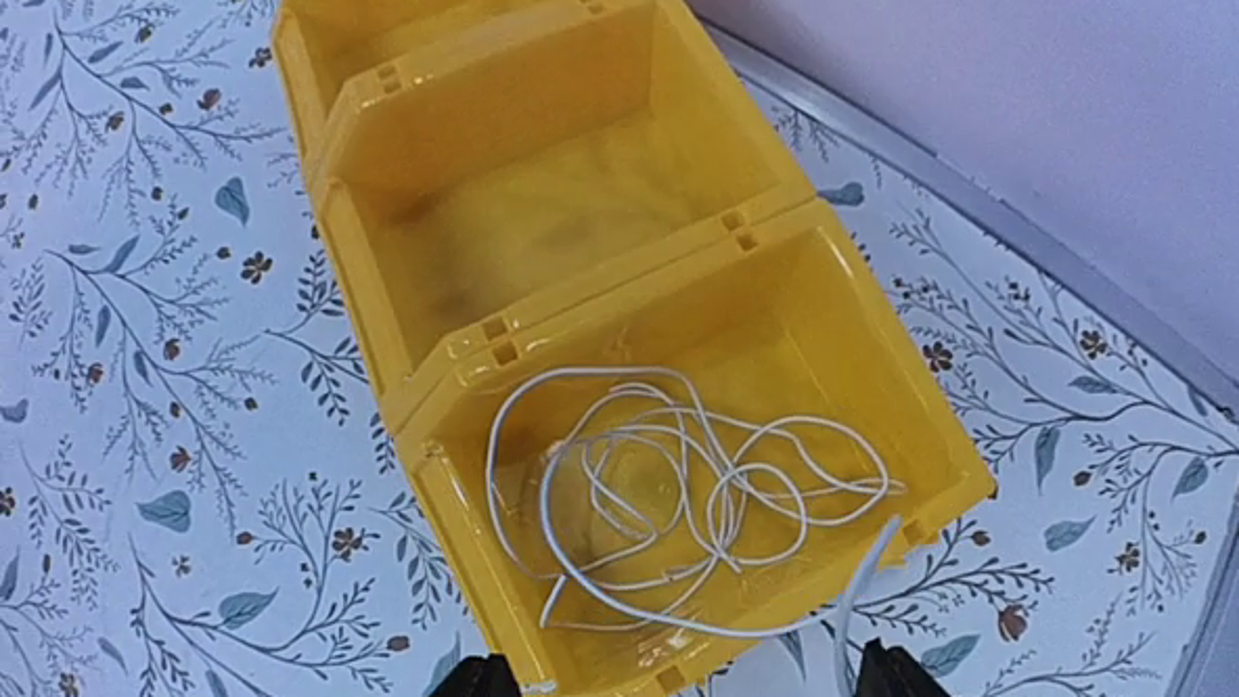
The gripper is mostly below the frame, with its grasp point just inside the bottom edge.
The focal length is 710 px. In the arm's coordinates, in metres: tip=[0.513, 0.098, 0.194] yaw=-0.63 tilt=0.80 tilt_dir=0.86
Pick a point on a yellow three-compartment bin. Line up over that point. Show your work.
Yellow three-compartment bin: pixel (551, 185)
Going straight down, the gripper lands at: (648, 619)
Gap right in the image ~ -0.042 m
Gap up in the image ~ 0.192 m
Image right, in the arm's axes = (cos(yaw), sin(yaw)) = (cos(-0.63), sin(-0.63)) = (0.808, -0.589)
Image up, in the arm's axes = (-sin(yaw), cos(yaw)) = (0.589, 0.808)
Move = gap right * image right + gap up * image up = -0.042 * (0.808, -0.589) + 0.192 * (0.589, 0.808) = (0.079, 0.180) m
Target = tip + move = (0.513, 0.098) + (0.079, 0.180) = (0.592, 0.278) m
Distance to move = sqrt(0.079**2 + 0.180**2) = 0.197 m
Lined up to begin with (within 0.02 m)? 0.197 >= 0.02, so no
